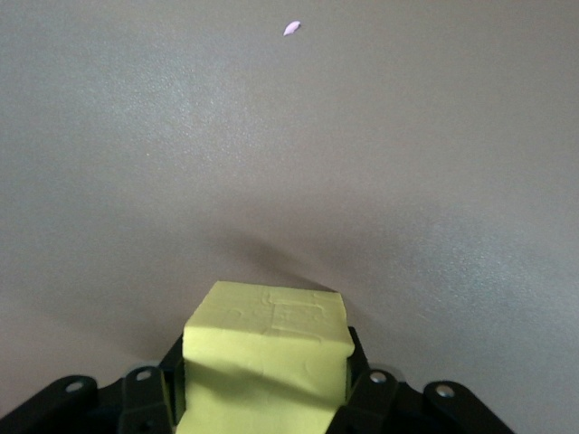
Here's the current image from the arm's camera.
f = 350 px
**Question:** The point at x=507, y=187 and the point at x=133, y=157: distance (cm)?
**Answer:** 19.1 cm

**Question:** Compute the depth of the point at x=507, y=187 in camera coordinates. Report lengths in cm.
**Answer:** 17.9 cm

**Question:** Depth of the point at x=118, y=28 from the viewer (cm)?
**Answer:** 16.7 cm

**Question:** What distance separates the point at x=133, y=157 from the camera (cm)?
**Answer:** 17.5 cm

**Question:** Distance of the point at x=309, y=278 relative to the point at x=469, y=362 (cm)?
**Answer:** 10.0 cm

